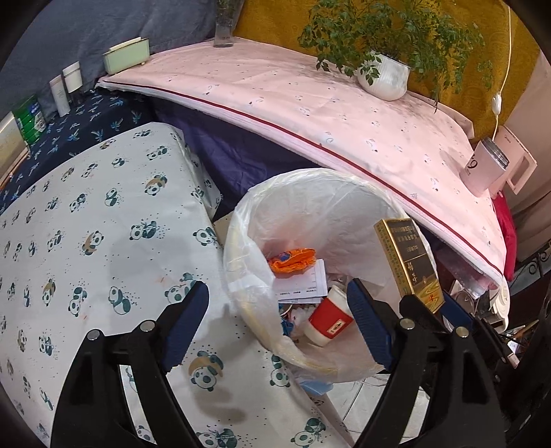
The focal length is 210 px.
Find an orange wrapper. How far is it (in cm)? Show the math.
Location: (293, 260)
Edges: (290, 250), (294, 271)
Apparent span = √((294 − 290)² + (271 − 250)²) = 21 px
Real span ≈ 3.5 cm
Depth = focal length × real span ÷ apparent span = 210 × 3.5 ÷ 21 = 35.0 cm
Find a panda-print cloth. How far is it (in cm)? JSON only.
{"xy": [117, 238], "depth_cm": 19.6}
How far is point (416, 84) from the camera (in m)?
0.556
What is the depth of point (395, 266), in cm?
14.8
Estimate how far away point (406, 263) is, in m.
0.146
